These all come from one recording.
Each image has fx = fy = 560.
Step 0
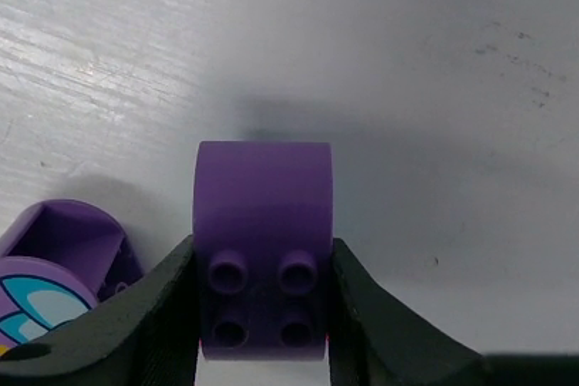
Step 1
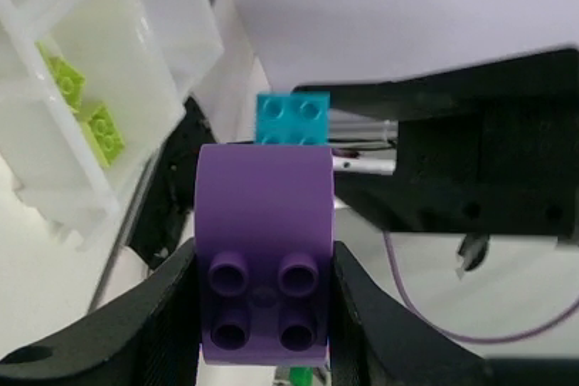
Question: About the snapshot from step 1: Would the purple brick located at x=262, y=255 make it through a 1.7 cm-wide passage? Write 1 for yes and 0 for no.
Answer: 0

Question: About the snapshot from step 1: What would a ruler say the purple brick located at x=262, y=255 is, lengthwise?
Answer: ~5.1 cm.

